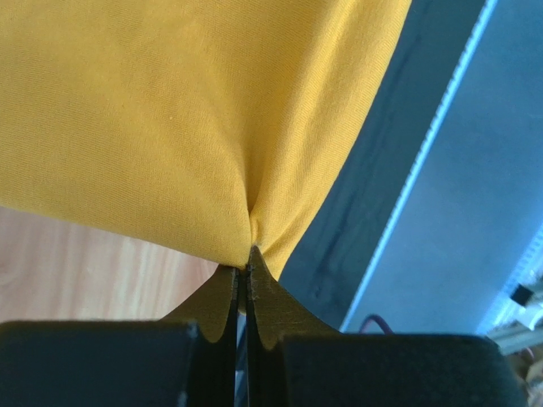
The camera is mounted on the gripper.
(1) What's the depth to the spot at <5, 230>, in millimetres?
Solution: Around 189 millimetres.
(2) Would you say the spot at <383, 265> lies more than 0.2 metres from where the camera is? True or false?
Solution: True.
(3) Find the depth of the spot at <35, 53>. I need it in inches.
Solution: Around 6 inches.
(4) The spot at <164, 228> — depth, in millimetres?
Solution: Around 133 millimetres.
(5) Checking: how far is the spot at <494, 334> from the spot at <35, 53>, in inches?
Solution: Around 30 inches.
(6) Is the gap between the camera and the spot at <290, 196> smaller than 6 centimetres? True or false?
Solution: False.
